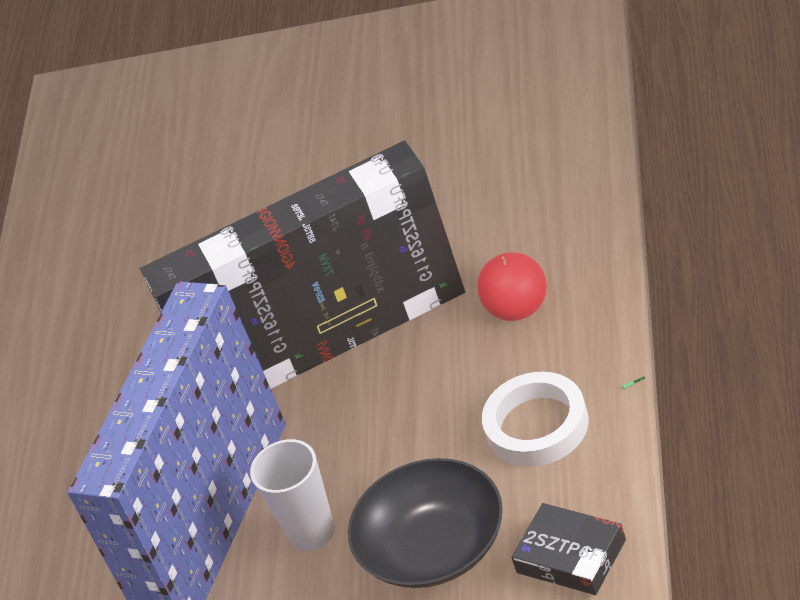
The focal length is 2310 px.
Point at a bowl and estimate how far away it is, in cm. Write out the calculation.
Location: (425, 522)
Opposite edges: (351, 550), (500, 496)
Size in pixels = √((500 - 351)² + (550 - 496)²) = 158 px
Actual size ≈ 15.4 cm
Distance = focal length · actual size / size in pixels = 2310 · 15.4 / 158 = 225.2 cm
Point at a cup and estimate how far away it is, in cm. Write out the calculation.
Location: (294, 492)
Opposite edges: (276, 442), (306, 550)
Size in pixels = √((306 - 276)² + (550 - 442)²) = 112 px
Actual size ≈ 11.5 cm
Distance = focal length · actual size / size in pixels = 2310 · 11.5 / 112 = 237.2 cm
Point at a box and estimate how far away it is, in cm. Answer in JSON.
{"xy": [326, 263], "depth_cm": 238.9}
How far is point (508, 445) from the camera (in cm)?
229.4
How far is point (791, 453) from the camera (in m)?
3.349
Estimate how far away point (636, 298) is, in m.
2.424
